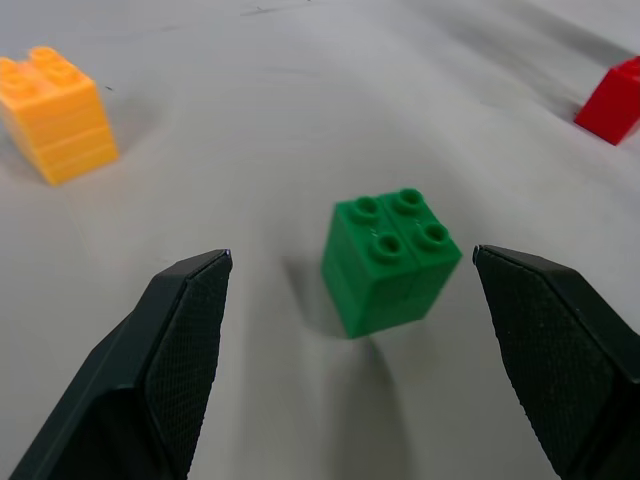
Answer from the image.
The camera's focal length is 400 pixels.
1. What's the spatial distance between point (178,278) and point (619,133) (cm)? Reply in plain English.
The Euclidean distance from point (178,278) to point (619,133) measures 27.9 cm.
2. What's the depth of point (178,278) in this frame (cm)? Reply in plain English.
The distance from the camera to point (178,278) is 7.5 cm.
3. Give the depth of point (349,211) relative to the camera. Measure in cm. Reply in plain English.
Looking through the camera, point (349,211) is about 13.0 cm away.
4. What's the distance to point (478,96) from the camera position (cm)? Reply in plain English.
Point (478,96) has a depth from the camera of 27.0 cm.
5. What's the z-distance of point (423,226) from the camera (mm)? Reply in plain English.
The distance between the lens and point (423,226) is 125 mm.
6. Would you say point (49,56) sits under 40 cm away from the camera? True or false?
true
